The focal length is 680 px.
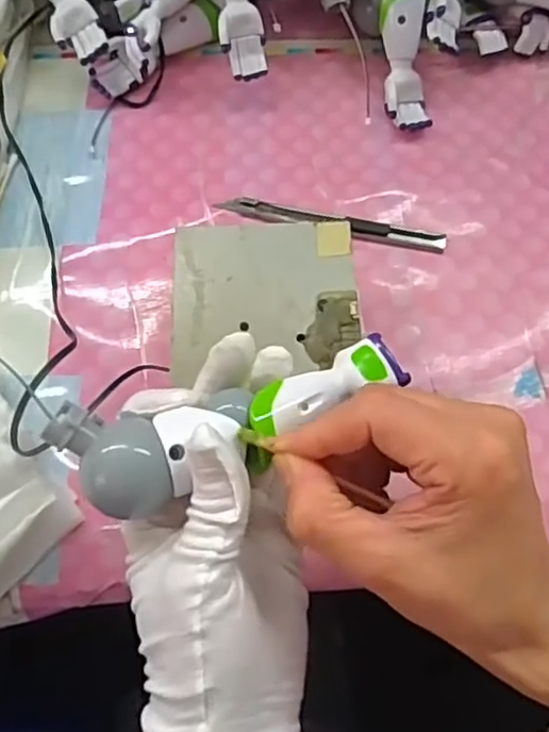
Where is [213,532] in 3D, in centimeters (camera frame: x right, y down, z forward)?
(-2.2, 5.8, 24.5)

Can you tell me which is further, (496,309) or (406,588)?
(496,309)

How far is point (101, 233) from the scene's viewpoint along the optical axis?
0.407 meters

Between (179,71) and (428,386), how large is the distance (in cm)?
27.9

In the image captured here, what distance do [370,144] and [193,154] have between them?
4.56 inches

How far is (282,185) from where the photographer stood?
16.52 inches

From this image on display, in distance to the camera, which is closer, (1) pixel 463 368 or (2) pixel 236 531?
(2) pixel 236 531

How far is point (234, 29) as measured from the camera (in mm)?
415

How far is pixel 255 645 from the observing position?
0.826 ft

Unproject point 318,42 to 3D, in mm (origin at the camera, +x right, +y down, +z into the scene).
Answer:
(31, -230, 466)

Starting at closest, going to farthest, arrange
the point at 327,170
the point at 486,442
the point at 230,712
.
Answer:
the point at 486,442, the point at 230,712, the point at 327,170

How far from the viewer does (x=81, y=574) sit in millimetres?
348

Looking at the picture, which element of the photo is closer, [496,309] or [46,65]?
[496,309]

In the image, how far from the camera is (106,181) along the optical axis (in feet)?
1.400

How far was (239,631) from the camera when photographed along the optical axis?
24.6 centimetres

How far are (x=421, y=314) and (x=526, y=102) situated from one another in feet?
0.588

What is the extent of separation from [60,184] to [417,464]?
1.017 feet

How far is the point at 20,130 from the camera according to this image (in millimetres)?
443

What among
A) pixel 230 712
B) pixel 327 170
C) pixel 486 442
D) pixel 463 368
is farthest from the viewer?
pixel 327 170

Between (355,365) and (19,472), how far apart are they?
0.170 meters

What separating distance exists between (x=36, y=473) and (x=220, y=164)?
8.67 inches

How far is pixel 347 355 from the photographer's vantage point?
0.960 ft

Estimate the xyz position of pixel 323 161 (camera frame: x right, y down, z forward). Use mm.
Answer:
(32, -132, 428)
